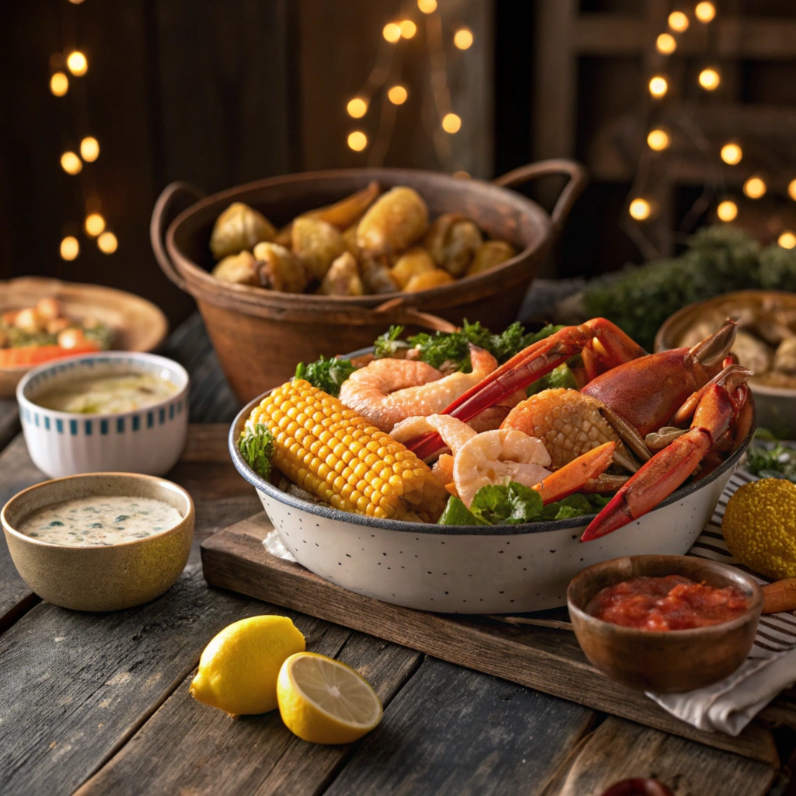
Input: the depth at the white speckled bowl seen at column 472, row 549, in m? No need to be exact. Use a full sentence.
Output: Measured from the camera, the white speckled bowl seen at column 472, row 549 is 1.03 m away.
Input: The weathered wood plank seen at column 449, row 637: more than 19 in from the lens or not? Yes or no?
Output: Yes.
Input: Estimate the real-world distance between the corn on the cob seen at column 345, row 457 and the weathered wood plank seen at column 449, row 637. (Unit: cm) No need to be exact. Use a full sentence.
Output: A straight line from the corn on the cob seen at column 345, row 457 to the weathered wood plank seen at column 449, row 637 would be 15 cm long.
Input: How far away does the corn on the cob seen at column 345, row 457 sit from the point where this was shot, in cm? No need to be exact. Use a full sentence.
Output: The corn on the cob seen at column 345, row 457 appears at a camera distance of 109 cm.
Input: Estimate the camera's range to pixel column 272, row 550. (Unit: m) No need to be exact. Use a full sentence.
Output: Looking through the camera, pixel column 272, row 550 is about 1.17 m away.
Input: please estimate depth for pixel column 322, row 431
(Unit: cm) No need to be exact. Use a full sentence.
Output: Pixel column 322, row 431 lies at roughly 112 cm from the camera.
